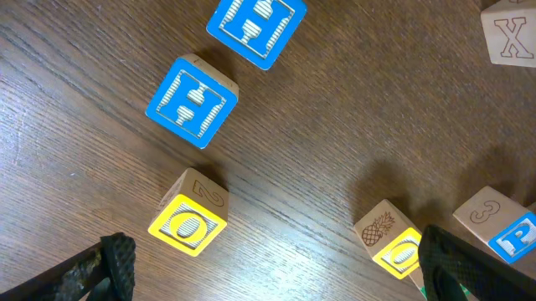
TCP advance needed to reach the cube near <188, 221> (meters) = 0.038
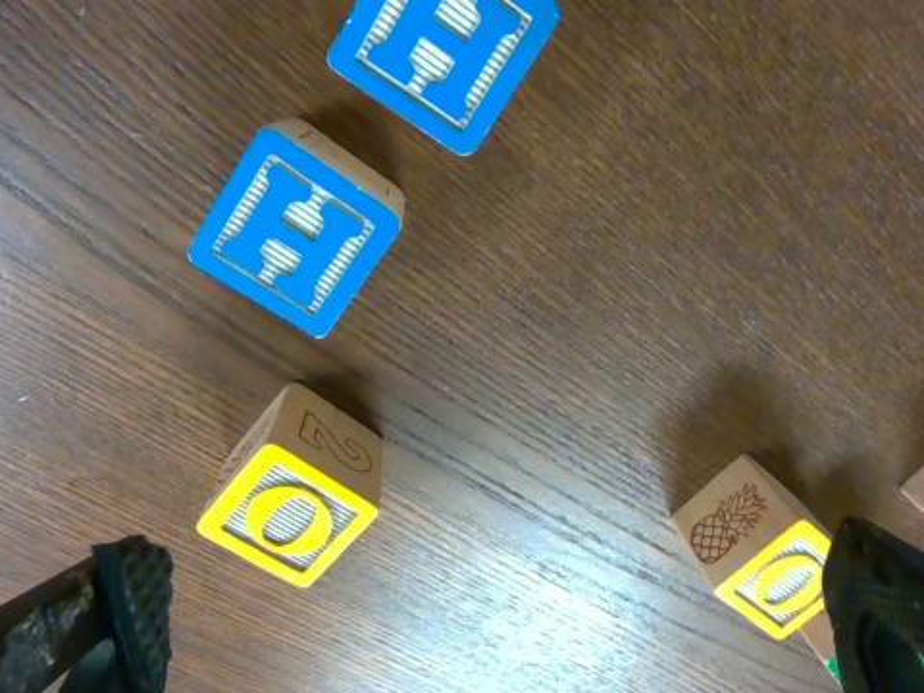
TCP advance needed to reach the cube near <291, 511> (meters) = 0.038
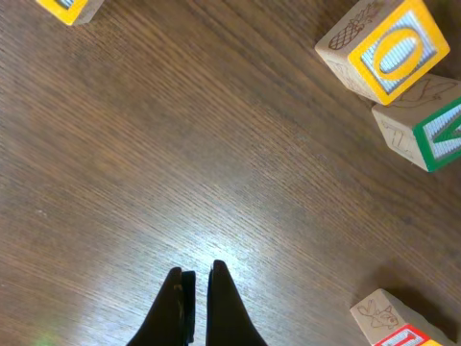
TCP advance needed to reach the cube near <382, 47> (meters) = 0.057
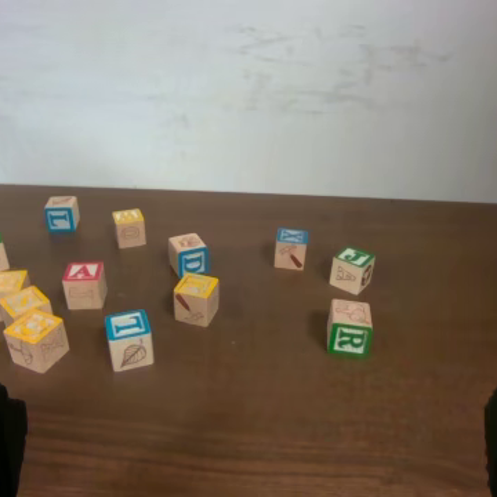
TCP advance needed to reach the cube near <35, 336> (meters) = 0.191
